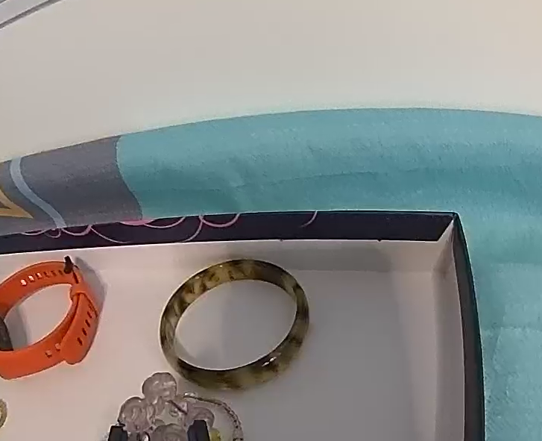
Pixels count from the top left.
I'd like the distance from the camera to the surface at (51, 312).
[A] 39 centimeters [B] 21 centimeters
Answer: [B]
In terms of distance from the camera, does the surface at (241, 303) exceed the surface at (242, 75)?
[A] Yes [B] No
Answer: [B]
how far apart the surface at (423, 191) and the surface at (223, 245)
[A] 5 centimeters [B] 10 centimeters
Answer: [B]
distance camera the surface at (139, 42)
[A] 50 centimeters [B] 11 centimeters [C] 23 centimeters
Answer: [C]
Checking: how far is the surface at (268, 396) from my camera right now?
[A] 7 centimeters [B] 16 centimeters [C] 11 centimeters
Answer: [B]
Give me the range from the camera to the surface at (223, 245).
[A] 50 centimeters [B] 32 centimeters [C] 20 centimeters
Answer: [C]
